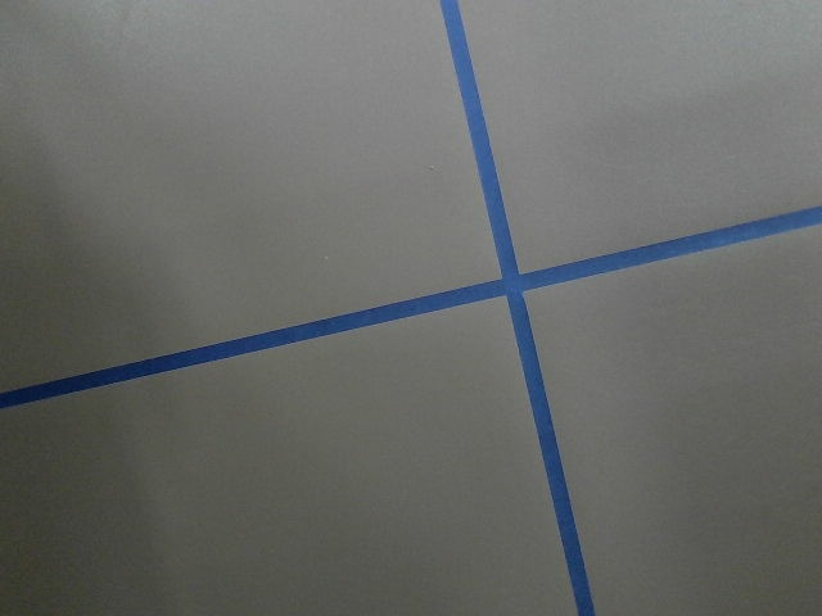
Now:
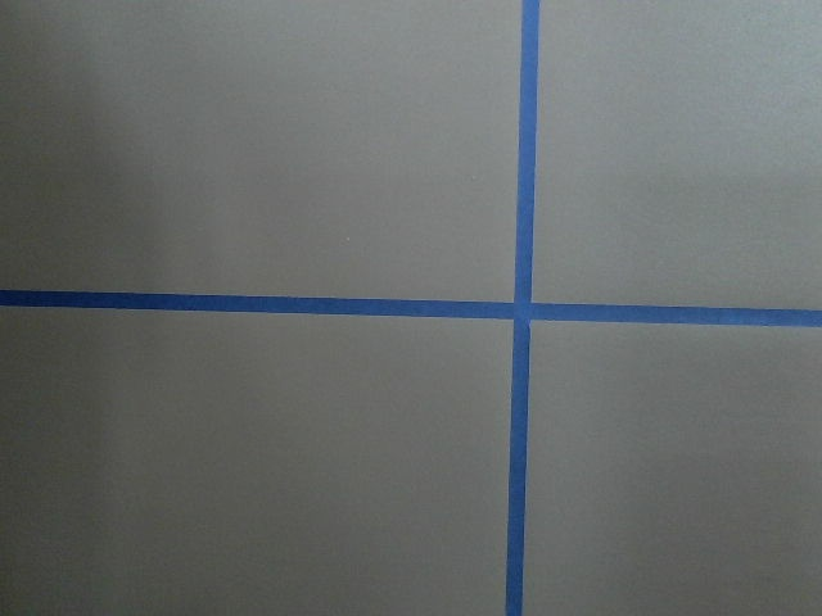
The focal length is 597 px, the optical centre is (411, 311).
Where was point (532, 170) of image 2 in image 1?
[487, 144]
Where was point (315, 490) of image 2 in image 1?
[356, 509]
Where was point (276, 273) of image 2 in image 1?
[266, 309]
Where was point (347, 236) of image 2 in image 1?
[324, 256]
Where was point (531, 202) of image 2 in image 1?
[494, 176]
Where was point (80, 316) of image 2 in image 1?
[90, 397]
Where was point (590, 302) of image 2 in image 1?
[577, 259]
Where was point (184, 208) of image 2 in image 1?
[162, 269]
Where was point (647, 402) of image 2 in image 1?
[659, 343]
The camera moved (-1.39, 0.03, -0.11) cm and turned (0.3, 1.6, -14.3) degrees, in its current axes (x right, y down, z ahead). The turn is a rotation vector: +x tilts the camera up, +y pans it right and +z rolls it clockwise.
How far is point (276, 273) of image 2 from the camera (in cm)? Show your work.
In image 1: (266, 309)
Lens distortion: small
Without the rotation = (266, 309) rotated by (-0.3, -1.6, 14.3) degrees = (253, 274)
Parallax in x = 253 - 276 = -23 px
Pixels from centre = 253 - 411 = -158 px
Depth = (focal length * move right - pixels from centre * move ahead) / parallax = (597 * (-1.39) - (-158) * (-0.11)) / (-23) = (-829.83 - 17.38) / (-23) = -847.21 / (-23) = 36.8 cm
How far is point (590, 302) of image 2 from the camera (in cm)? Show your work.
In image 1: (577, 259)
Lens distortion: small
Without the rotation = (577, 259) rotated by (-0.3, -1.6, 14.3) degrees = (567, 303)
Parallax in x = 567 - 590 = -23 px
Pixels from centre = 567 - 411 = 156 px
Depth = (focal length * move right - pixels from centre * move ahead) / parallax = (597 * (-1.39) - 156 * (-0.11)) / (-23) = (-829.83 - (-17.16)) / (-23) = -812.67 / (-23) = 35.3 cm
